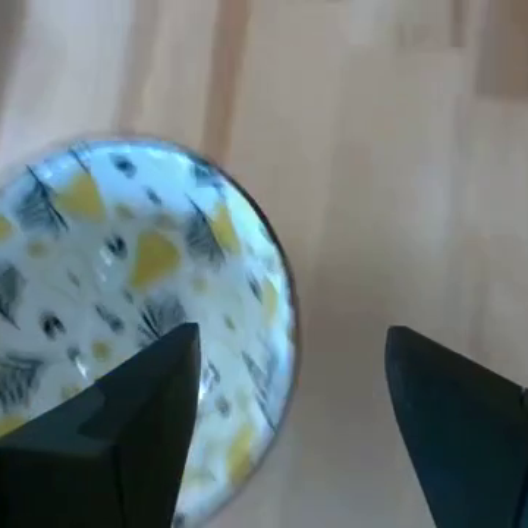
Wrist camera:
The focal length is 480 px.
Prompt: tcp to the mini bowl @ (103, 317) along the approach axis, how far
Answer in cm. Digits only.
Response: 6.8

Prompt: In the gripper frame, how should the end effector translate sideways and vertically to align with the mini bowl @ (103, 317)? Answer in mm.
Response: left 70, down 24

